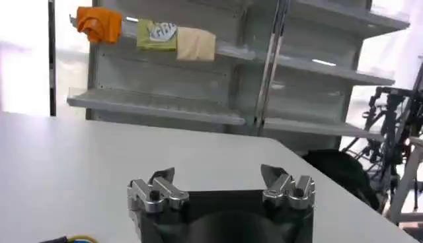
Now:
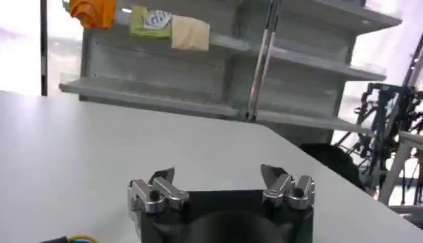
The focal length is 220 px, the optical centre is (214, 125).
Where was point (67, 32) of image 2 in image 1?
[74, 45]
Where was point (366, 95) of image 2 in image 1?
[374, 99]
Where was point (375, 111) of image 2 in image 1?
[384, 116]
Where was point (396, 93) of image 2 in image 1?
[406, 97]
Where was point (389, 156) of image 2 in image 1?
[401, 161]
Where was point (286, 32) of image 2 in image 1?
[291, 38]
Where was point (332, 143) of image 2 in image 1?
[340, 149]
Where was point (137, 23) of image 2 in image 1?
[143, 36]
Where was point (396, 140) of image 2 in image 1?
[407, 145]
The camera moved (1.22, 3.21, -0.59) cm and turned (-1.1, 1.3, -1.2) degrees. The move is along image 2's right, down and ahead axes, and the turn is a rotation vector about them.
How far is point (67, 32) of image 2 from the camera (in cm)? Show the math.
Match in image 1: (74, 45)
Lens distortion: small
Without the rotation = (74, 45) rotated by (1.1, -1.3, 1.2) degrees = (68, 36)
Disparity in y = 36 - 32 = 4 px, too small to triangulate
Depth by eye ≈ 147.0 cm
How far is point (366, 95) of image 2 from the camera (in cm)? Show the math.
Match in image 1: (374, 99)
Lens distortion: small
Without the rotation = (374, 99) rotated by (1.1, -1.3, 1.2) degrees = (367, 98)
Disparity in y = 98 - 95 = 3 px, too small to triangulate
Depth by eye ≈ 179.9 cm
